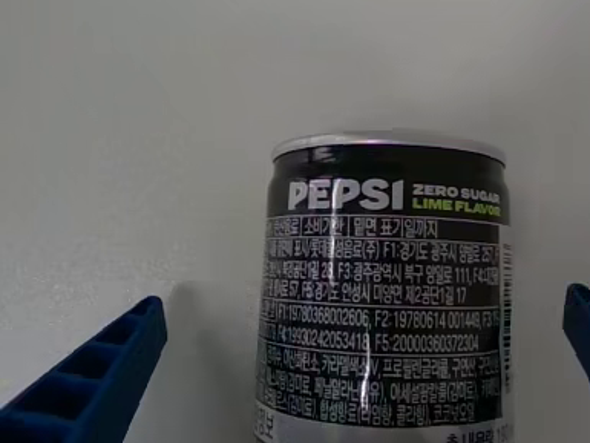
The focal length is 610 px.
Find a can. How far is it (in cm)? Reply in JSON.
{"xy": [390, 364], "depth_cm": 10.1}
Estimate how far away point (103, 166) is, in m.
0.155
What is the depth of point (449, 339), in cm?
10.4
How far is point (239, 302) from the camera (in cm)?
15.0
